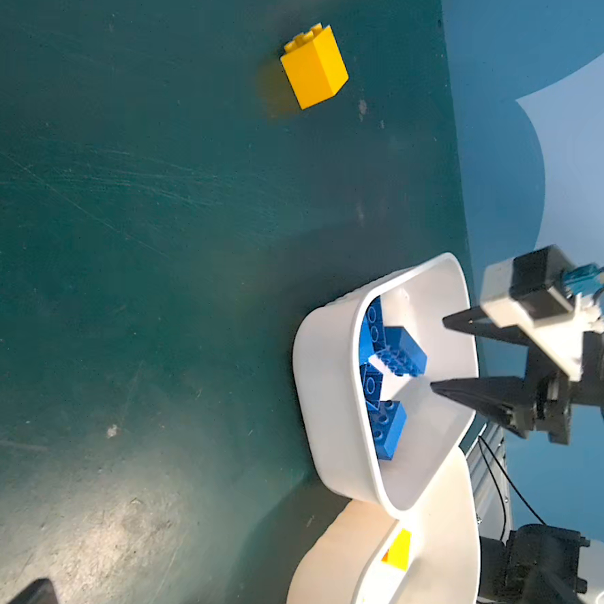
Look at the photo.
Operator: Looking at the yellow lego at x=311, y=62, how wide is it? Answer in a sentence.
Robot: The yellow lego at x=311, y=62 has a width of 1.7 in.
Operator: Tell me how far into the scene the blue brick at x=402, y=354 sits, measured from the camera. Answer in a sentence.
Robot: Along the camera's viewing axis, the blue brick at x=402, y=354 is 16.8 in out.
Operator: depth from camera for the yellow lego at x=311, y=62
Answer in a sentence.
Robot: The camera sees the yellow lego at x=311, y=62 at a depth of 13.3 in.
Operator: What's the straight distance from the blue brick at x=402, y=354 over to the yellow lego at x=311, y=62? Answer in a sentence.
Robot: The distance separating the blue brick at x=402, y=354 and the yellow lego at x=311, y=62 is roughly 9.5 in.
